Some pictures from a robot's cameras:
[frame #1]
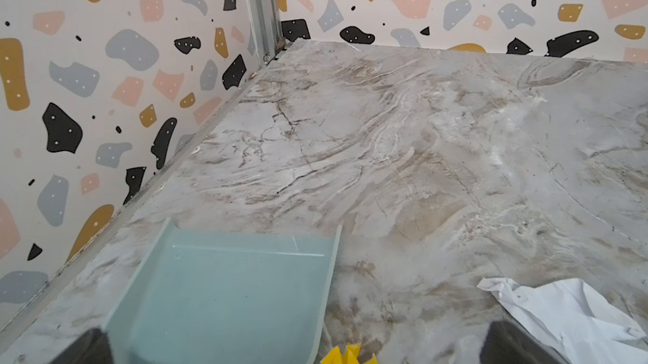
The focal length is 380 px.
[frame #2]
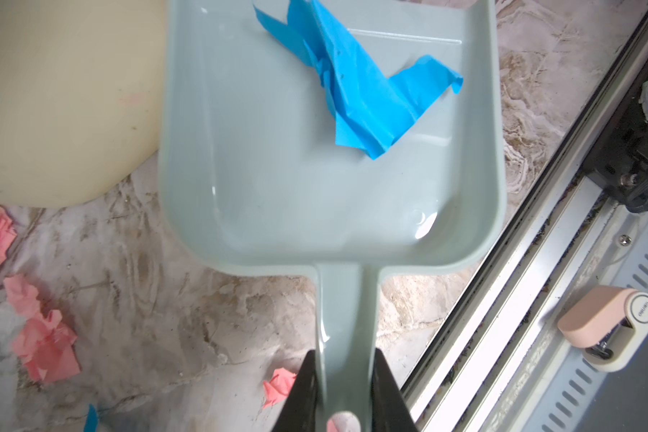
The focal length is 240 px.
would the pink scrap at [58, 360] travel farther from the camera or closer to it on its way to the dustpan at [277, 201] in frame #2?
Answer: closer
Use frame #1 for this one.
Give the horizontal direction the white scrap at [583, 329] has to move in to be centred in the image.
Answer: left
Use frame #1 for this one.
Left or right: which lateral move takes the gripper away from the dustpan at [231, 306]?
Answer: right
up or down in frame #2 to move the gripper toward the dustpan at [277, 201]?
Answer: up
